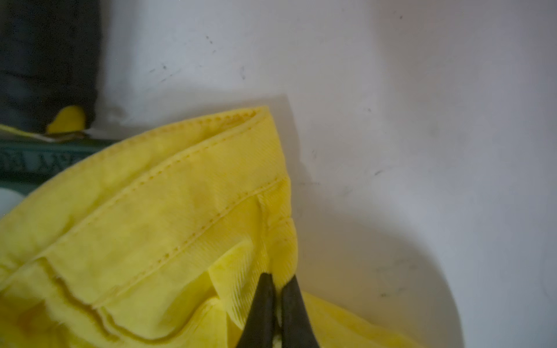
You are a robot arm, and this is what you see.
How far are point column 387, row 32 and point column 391, row 182 from each other?
Options: 121 mm | 52 mm | 79 mm
-> 79 mm
How far are point column 443, row 237 and point column 61, row 78 from each other?
Options: 229 mm | 131 mm
-> 229 mm
How far are point column 401, row 47 and point column 268, row 299 from each other?
Options: 89 mm | 132 mm
-> 132 mm
